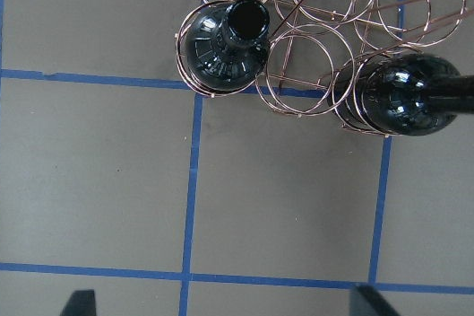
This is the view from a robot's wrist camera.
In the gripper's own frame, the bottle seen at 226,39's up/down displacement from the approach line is 0.11m up.
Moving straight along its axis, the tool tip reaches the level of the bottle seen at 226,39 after 0.12m.
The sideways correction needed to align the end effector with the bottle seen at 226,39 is 0.01m to the right.
